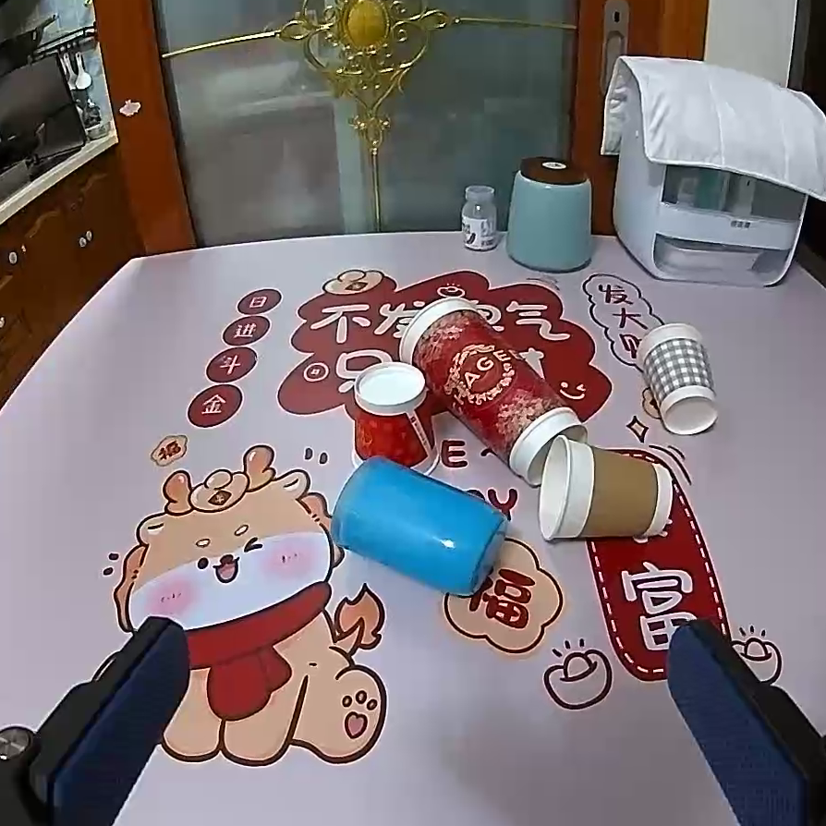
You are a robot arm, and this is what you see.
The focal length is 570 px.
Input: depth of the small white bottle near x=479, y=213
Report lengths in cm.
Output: 72.3 centimeters
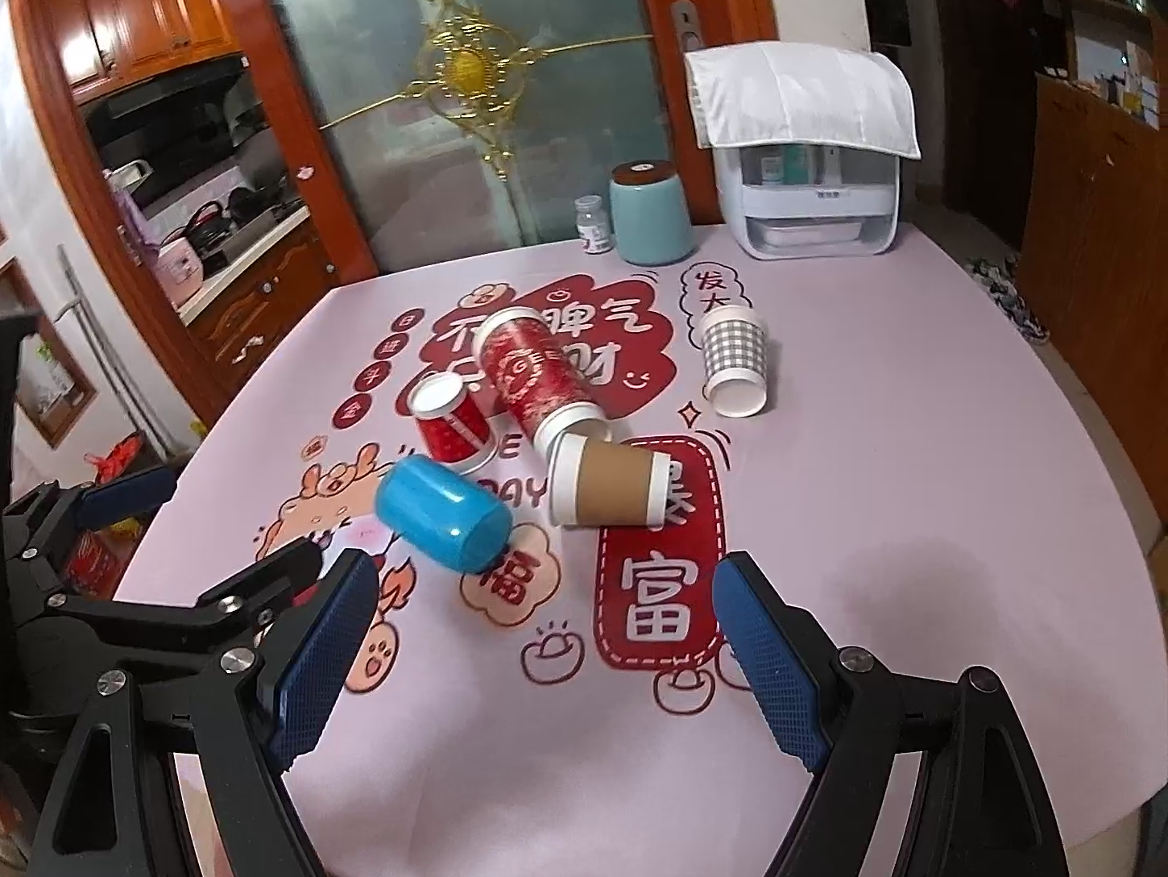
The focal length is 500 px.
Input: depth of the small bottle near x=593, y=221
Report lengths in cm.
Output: 70.5 centimeters
